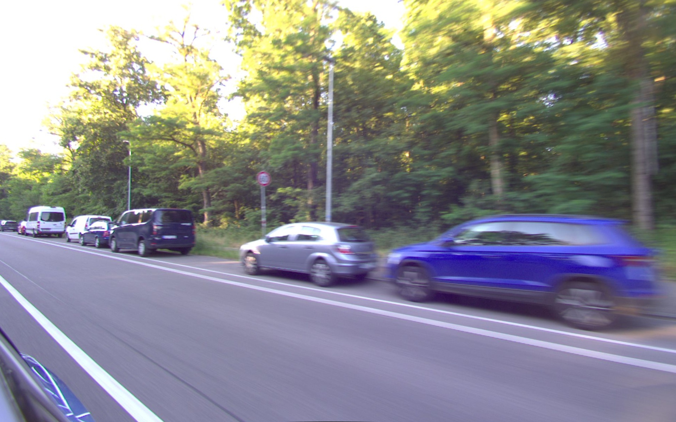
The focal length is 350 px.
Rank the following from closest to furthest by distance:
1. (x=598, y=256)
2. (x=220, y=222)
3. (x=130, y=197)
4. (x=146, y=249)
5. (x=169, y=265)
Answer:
1. (x=598, y=256)
2. (x=169, y=265)
3. (x=146, y=249)
4. (x=220, y=222)
5. (x=130, y=197)

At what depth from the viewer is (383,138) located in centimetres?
1681

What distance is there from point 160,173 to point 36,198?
2389 inches

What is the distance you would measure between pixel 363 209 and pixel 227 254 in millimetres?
7590

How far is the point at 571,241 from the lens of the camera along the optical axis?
5.07 meters

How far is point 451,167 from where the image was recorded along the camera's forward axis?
14.6m

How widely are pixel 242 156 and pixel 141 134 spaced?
6.64m

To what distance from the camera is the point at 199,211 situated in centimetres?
2999

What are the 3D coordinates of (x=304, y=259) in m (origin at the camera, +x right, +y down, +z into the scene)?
(-0.66, 1.13, 8.25)

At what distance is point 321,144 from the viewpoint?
675 inches

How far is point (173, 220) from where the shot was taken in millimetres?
14501

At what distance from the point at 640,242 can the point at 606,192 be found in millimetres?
9077

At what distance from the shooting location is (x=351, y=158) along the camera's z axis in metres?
17.5

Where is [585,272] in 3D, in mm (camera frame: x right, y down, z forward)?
(3476, 834, 4825)

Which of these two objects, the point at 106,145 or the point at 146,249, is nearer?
the point at 146,249

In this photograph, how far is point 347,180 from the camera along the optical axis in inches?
808

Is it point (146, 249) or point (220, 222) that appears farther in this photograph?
point (220, 222)

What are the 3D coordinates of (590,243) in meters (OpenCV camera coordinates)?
(3.63, 0.46, 4.95)

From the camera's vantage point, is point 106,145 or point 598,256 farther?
point 106,145

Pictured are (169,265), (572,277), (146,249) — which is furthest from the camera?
(146,249)

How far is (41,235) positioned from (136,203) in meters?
7.47

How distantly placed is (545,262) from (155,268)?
10.4 meters

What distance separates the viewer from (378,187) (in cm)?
1885
